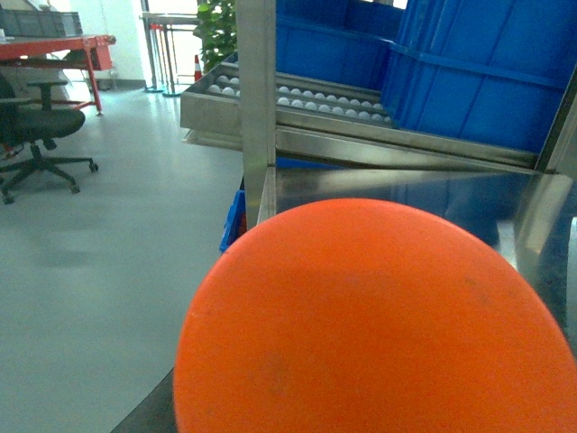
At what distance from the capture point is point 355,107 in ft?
3.537

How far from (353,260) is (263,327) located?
21mm

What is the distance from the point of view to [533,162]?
0.795 meters

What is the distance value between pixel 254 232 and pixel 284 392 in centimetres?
3.2

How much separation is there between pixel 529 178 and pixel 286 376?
836mm

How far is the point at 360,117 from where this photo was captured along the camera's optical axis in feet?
3.173

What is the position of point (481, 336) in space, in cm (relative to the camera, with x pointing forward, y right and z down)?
(6.3, 3.3, 2.0)

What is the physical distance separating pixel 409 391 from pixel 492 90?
86.5 cm

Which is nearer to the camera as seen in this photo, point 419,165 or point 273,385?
point 273,385

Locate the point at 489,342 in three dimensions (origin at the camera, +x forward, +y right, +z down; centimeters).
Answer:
(6.3, 3.4, 2.1)

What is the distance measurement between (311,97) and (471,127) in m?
0.458

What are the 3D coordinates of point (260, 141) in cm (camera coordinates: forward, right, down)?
(71.4, -7.3, -16.1)

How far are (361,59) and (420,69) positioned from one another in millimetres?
470

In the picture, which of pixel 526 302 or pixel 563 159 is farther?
pixel 563 159

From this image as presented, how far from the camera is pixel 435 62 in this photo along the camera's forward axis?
0.732 meters

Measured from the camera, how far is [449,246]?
0.074 m

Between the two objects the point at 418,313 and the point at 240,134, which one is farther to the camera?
the point at 240,134

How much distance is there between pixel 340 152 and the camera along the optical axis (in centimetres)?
75.1

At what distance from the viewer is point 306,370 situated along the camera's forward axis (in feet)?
0.204

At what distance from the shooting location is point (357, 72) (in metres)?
1.199

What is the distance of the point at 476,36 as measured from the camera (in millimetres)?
720
